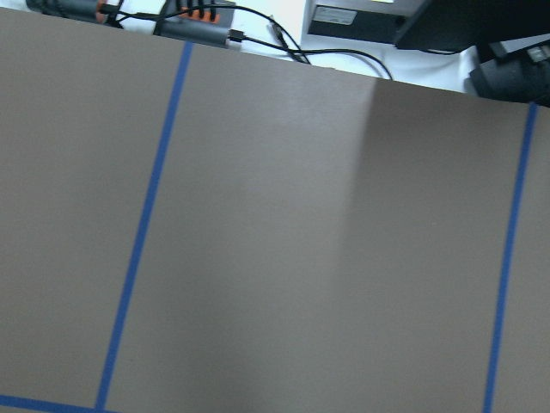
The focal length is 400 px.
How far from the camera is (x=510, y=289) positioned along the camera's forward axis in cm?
43.9

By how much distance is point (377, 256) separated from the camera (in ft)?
1.420

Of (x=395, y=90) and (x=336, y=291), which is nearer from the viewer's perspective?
(x=336, y=291)

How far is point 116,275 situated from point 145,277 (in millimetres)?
30

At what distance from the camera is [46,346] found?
0.399m

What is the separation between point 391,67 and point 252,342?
42.1cm

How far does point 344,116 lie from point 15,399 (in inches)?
17.70

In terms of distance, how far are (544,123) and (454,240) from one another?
17.9cm

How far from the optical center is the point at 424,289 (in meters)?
0.433

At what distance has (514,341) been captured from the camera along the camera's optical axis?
1.423 feet

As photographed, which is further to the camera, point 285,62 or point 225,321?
point 285,62

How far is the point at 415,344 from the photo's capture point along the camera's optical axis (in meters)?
0.426

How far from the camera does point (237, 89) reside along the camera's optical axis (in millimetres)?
441

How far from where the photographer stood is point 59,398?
395 millimetres

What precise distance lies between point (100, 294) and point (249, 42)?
38.1cm

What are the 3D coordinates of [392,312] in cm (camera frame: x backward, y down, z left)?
(-42.8, 11.6, -12.6)

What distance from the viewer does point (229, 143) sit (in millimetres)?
435

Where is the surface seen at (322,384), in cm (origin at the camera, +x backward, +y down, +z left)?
(-41.5, 18.7, -5.0)

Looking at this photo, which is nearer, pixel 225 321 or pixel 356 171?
pixel 225 321

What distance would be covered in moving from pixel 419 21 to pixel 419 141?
12.8cm

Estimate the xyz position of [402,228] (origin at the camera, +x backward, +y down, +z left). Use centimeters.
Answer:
(-43.8, 2.6, -14.1)
